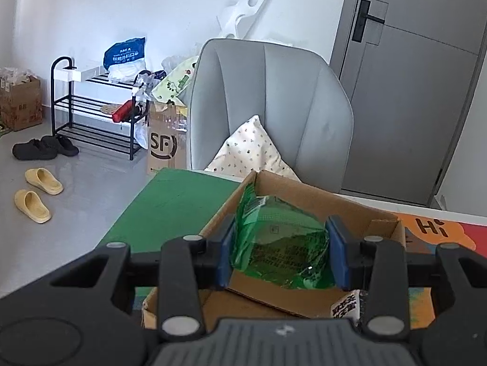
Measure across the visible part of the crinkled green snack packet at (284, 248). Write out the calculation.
Physical size ≈ 3.2 cm
Opposite edges: (273, 283), (298, 208)
Size in the image = sqrt((298 - 273)^2 + (283 - 208)^2) = 79 px
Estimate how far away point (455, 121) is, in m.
1.92
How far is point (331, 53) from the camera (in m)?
1.84
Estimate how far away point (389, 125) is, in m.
1.96
